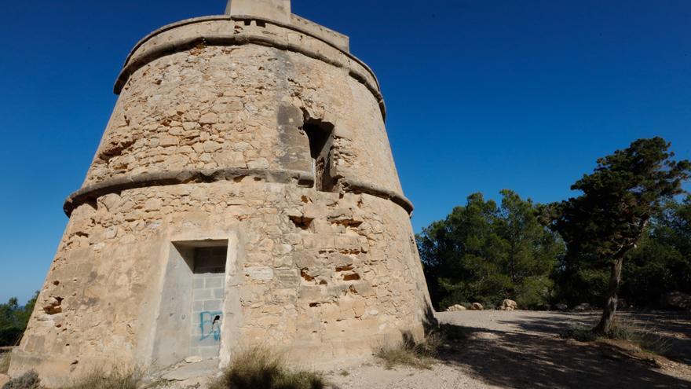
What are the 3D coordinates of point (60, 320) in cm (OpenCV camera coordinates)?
(-374, 165, 440)

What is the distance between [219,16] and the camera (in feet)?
18.9

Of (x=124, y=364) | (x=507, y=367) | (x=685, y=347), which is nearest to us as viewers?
(x=124, y=364)

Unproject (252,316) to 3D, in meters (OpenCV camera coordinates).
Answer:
(-1.13, 1.48, 4.08)

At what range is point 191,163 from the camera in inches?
189

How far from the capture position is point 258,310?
4.12 metres

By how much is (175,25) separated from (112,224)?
3632mm

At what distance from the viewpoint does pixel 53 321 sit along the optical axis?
14.6 feet

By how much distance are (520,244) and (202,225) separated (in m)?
14.8

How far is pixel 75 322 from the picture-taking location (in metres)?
4.26

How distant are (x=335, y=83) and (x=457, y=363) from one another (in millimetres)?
5009

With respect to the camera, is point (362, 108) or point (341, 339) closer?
point (341, 339)

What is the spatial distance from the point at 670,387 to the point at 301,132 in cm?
581

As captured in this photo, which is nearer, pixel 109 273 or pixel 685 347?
pixel 109 273

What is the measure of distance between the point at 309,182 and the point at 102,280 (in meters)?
2.98

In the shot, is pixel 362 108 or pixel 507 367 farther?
pixel 362 108

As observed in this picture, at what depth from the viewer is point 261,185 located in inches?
184

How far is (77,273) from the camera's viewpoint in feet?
14.9

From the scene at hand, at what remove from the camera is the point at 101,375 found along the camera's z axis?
3826 mm

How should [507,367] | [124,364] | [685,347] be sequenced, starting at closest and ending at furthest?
[124,364]
[507,367]
[685,347]

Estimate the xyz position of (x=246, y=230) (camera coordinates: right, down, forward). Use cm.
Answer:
(-131, 48, 442)

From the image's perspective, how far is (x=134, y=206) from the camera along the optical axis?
465cm

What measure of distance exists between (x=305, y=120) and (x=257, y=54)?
139 centimetres
